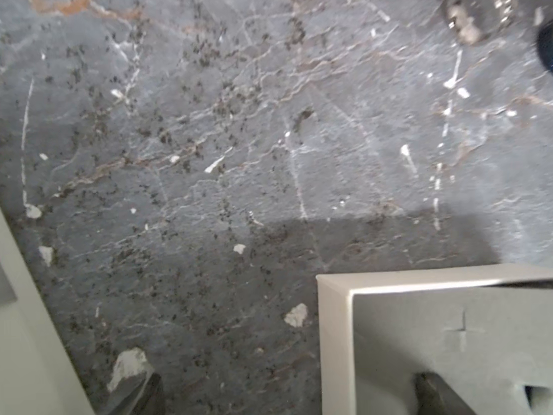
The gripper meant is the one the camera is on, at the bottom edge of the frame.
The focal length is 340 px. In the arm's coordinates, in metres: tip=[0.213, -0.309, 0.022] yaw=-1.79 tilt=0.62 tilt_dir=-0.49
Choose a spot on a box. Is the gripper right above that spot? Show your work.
Box: at (335, 388)
Spot straight below the gripper: (284, 382)
Gap right in the image: about 0.011 m
Gap up in the image: about 0.005 m
Image right, in the arm's axes = (cos(yaw), sin(yaw)) = (cos(-1.79), sin(-1.79)) = (-0.217, -0.976)
Image up, in the arm's axes = (-sin(yaw), cos(yaw)) = (0.976, -0.217)
Move = gap right * image right + gap up * image up = 0.011 * (-0.217, -0.976) + 0.005 * (0.976, -0.217) = (0.002, -0.012) m
Goal = tip + move = (0.213, -0.309) + (0.002, -0.012) = (0.215, -0.321) m
Length of the move = sqrt(0.002^2 + (-0.012)^2) = 0.012 m
Lined up (within 0.02 m)? 0.012 < 0.02, so yes
